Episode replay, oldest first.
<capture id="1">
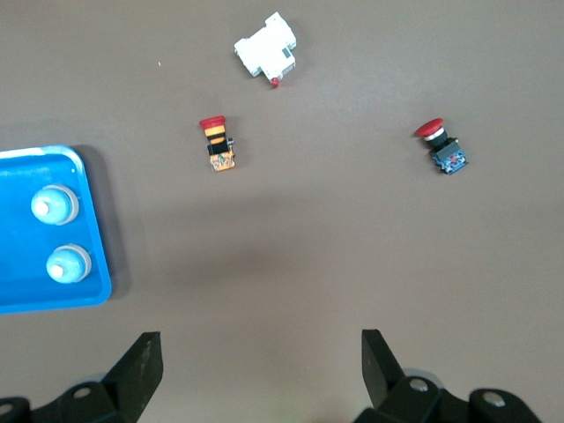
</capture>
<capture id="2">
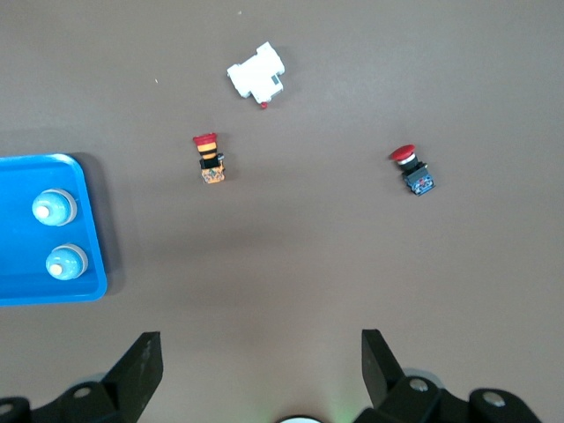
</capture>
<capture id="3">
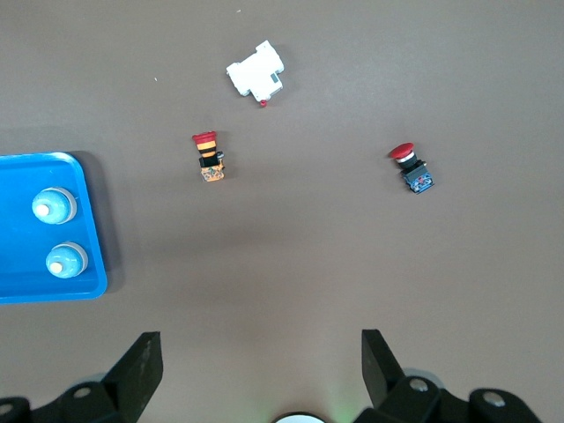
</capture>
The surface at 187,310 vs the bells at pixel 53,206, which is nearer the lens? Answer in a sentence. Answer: From the camera's viewpoint, the closer of the surface at 187,310 and the bells at pixel 53,206 is the bells at pixel 53,206.
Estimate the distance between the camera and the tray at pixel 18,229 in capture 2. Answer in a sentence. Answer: The distance from the camera to the tray at pixel 18,229 in capture 2 comes out to 60.9cm.
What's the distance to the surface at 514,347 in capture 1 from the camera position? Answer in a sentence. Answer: Measured from the camera, the surface at 514,347 in capture 1 is 56.9cm away.
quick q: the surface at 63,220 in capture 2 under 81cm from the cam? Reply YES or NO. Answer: YES.
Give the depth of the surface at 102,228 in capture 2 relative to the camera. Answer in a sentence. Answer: The camera sees the surface at 102,228 in capture 2 at a depth of 60.5cm.
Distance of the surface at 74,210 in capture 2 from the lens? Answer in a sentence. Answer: The surface at 74,210 in capture 2 sits 57.8cm from the camera.
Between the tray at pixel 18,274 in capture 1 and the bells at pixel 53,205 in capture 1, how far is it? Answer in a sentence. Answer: From the bells at pixel 53,205 in capture 1 to the tray at pixel 18,274 in capture 1 it is 17.7cm.
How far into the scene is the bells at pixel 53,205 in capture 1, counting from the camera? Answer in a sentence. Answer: The bells at pixel 53,205 in capture 1 has a depth from the camera of 51.6cm.
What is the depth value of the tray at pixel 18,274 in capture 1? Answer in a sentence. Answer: From where the picture was taken, the tray at pixel 18,274 in capture 1 is about 58.8cm away.
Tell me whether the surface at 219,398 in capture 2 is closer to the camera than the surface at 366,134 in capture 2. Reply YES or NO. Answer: NO.
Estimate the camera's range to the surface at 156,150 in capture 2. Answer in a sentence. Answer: Relative to the camera, the surface at 156,150 in capture 2 sits at a depth of 56.7cm.
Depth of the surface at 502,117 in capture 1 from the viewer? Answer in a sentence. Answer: The surface at 502,117 in capture 1 is at a depth of 49.5cm.
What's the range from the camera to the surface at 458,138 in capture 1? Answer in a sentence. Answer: The distance from the camera to the surface at 458,138 in capture 1 is 50.4cm.
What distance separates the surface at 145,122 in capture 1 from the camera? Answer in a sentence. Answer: The surface at 145,122 in capture 1 sits 52.4cm from the camera.
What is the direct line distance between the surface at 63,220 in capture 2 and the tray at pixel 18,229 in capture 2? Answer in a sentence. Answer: The vector from the surface at 63,220 in capture 2 to the tray at pixel 18,229 in capture 2 has a length of 11.9cm.
